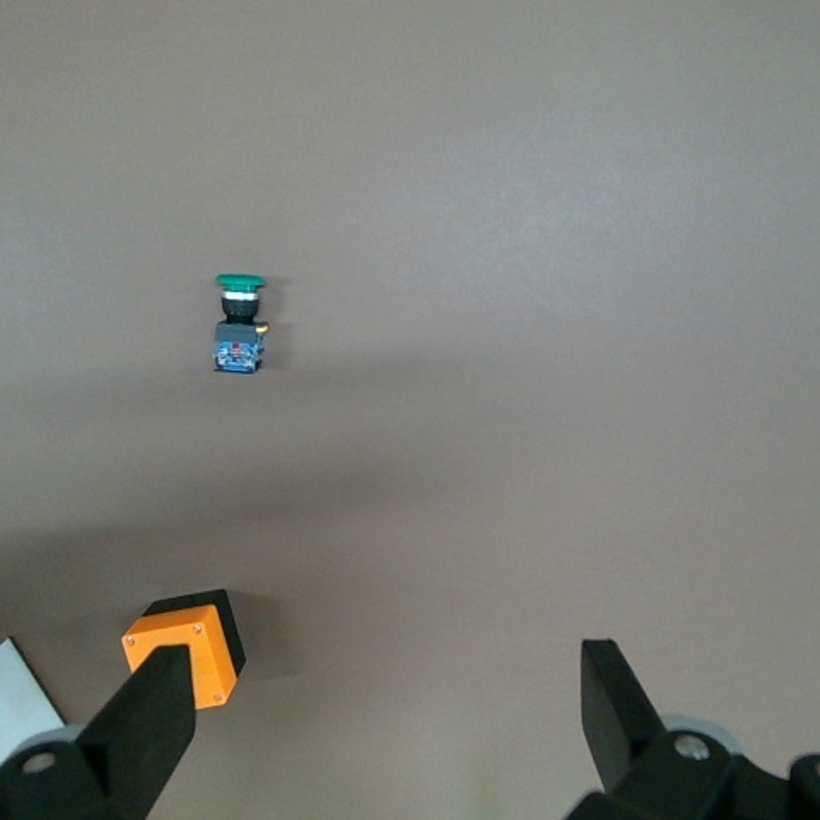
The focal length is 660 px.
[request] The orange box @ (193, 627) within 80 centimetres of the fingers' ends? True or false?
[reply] true
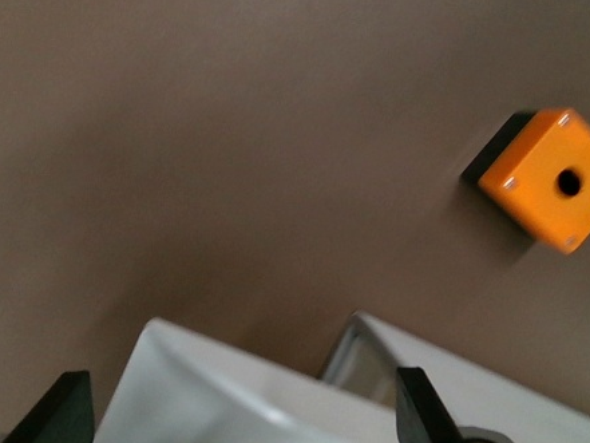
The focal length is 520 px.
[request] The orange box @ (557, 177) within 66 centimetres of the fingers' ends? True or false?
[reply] true
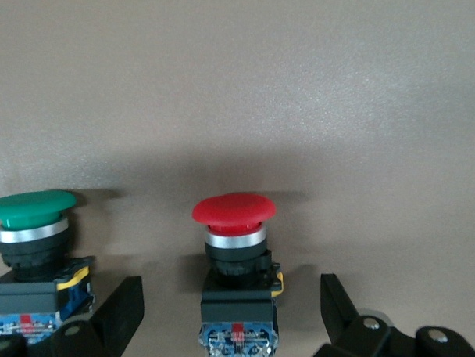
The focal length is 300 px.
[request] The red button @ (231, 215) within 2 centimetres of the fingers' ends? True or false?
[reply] false
